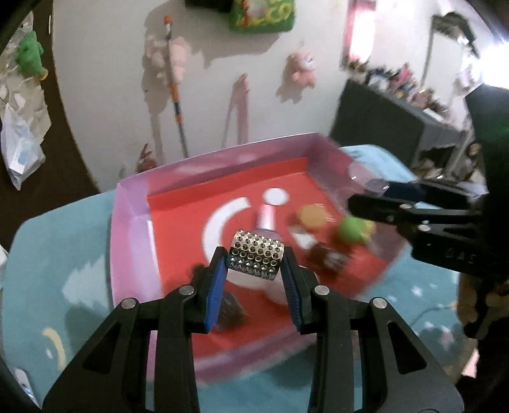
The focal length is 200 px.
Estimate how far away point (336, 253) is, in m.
0.197
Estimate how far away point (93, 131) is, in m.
0.801
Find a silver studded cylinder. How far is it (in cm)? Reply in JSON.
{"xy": [257, 255], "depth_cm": 10.8}
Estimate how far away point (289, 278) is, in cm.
9.5
